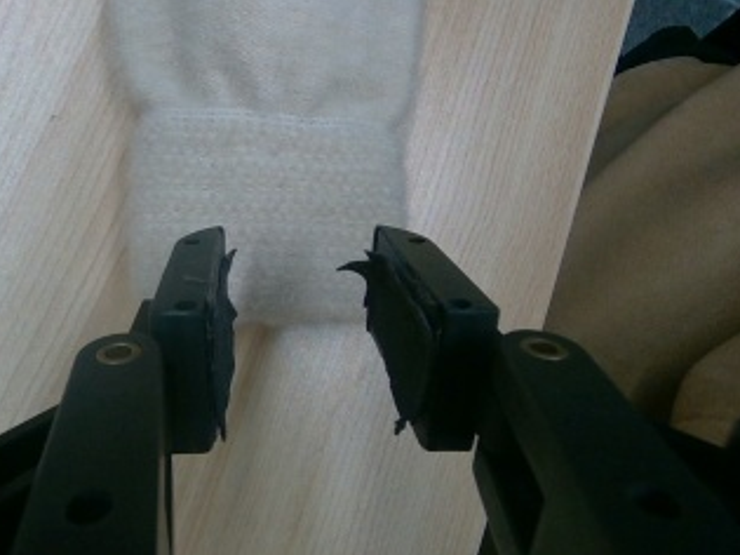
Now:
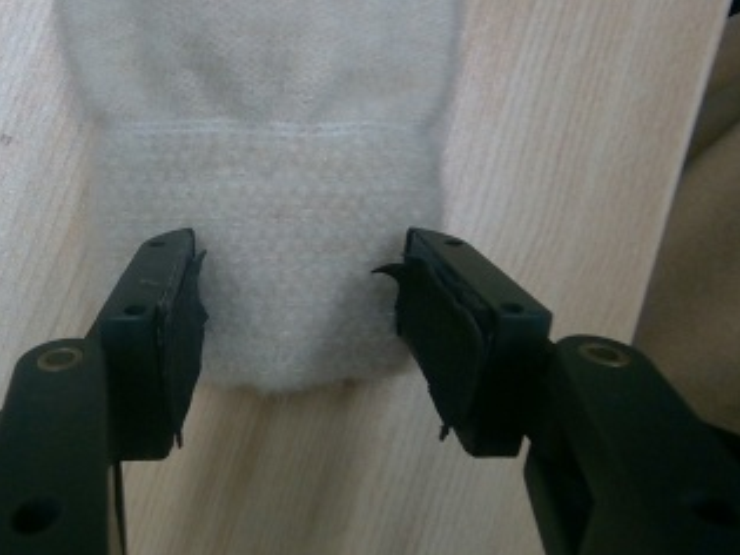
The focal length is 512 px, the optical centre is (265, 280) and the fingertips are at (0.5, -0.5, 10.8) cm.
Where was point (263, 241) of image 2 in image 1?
[270, 203]
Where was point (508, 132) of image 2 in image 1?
[455, 139]
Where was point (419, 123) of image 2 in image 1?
[388, 123]
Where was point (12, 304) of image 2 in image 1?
[54, 253]
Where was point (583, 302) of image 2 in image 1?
[512, 275]
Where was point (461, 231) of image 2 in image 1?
[419, 214]
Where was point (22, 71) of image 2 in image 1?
[72, 65]
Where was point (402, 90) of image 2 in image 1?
[376, 98]
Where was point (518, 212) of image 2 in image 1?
[462, 201]
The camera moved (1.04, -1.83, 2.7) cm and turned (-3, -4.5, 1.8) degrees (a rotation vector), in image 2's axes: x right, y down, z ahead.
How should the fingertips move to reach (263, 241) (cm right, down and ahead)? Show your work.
In image 1: (270, 203)
Lens distortion: small
Without the rotation = (270, 203) rotated by (3, 4.5, -1.8) degrees = (308, 174)
Shift in y = 174 − 241 = -67 px
Pixels from centre = 174 − 280 = -106 px
Depth = (focal length × move down − pixels from centre × move ahead) ÷ shift = (512 × (-1.83) − (-106) × 2.7) ÷ (-67) = (-936.96 − (-286.2)) ÷ (-67) = -650.76 ÷ (-67) = 9.7 cm
Right of the camera = (x − centre x) × depth ÷ focal length = (263 − 265) × 9.7 ÷ 512 = 0.0 cm
Down from the camera = (y − centre y) × depth ÷ focal length = (241 − 280) × 9.7 ÷ 512 = -0.7 cm
Offset = (right, down, depth) − fingertips = (0.0, -0.7, 9.7) − (0.5, -0.5, 10.8) = (-0.5, -0.2, -1.1) cm
Between the fingers? yes
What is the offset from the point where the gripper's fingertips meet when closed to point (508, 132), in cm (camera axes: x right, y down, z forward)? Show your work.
In image 1: (455, 139)
Lens distortion: small
Without the rotation = (455, 139) rotated by (3, 4.5, -1.8) degrees = (501, 98)
Shift in y = 98 − 132 = -34 px
Pixels from centre = 98 − 280 = -182 px
Depth = (focal length × move down − pixels from centre × move ahead) ÷ shift = (512 × (-1.83) − (-182) × 2.7) ÷ (-34) = (-936.96 − (-491.4)) ÷ (-34) = -445.56 ÷ (-34) = 13.1 cm
Right of the camera = (x − centre x) × depth ÷ focal length = (508 − 265) × 13.1 ÷ 512 = 6.2 cm
Down from the camera = (y − centre y) × depth ÷ focal length = (132 − 280) × 13.1 ÷ 512 = -3.8 cm
Offset = (right, down, depth) − fingertips = (6.2, -3.8, 13.1) − (0.5, -0.5, 10.8) = (5.7, -3.3, 2.3) cm
Between the fingers? no
